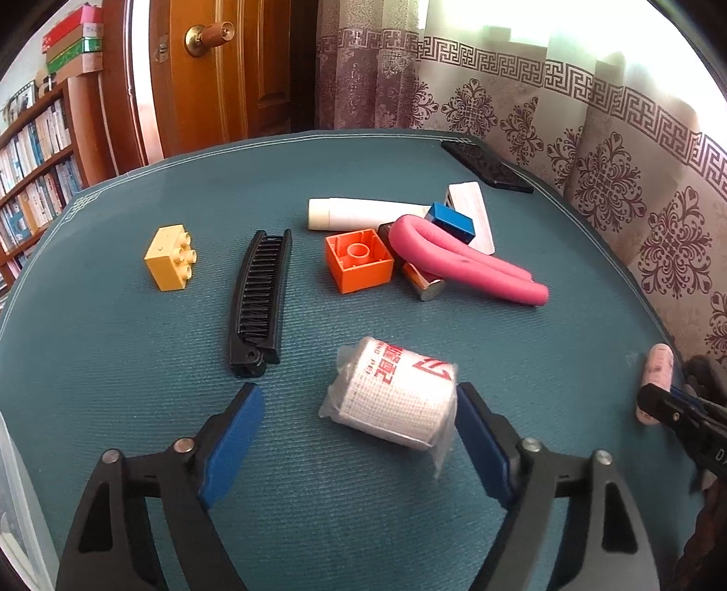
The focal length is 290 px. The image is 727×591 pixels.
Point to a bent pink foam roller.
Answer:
(469,263)

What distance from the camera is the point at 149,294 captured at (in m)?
0.154

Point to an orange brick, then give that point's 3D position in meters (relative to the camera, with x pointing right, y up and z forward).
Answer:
(358, 261), at (-0.003, 0.019, 0.160)

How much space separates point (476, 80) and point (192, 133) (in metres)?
0.536

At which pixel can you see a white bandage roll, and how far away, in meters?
(394, 402), 0.094 meters

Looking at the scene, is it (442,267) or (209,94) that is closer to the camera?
(442,267)

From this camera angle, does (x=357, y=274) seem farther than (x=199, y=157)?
No

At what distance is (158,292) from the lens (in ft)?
0.512

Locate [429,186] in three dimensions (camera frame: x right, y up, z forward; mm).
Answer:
(70, 117, 281)

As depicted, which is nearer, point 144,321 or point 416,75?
point 144,321

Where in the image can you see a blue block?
[451, 222]

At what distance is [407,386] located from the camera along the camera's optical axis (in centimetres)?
9.6

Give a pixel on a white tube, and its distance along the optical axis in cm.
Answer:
(363, 212), 19.4 cm

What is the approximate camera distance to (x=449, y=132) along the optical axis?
470 millimetres

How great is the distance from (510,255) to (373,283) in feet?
0.416

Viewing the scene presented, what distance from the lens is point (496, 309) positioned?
16.8 centimetres

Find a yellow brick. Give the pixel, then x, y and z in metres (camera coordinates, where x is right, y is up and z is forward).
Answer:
(172, 256), at (-0.115, 0.025, 0.142)

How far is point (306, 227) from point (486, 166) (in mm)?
279

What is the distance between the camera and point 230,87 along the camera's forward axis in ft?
1.423

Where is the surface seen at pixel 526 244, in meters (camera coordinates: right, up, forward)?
(0.148, 0.048, 0.225)

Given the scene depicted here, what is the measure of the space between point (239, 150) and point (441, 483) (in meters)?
0.432

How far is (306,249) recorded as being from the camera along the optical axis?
0.629 ft

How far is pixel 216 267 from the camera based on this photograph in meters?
0.176
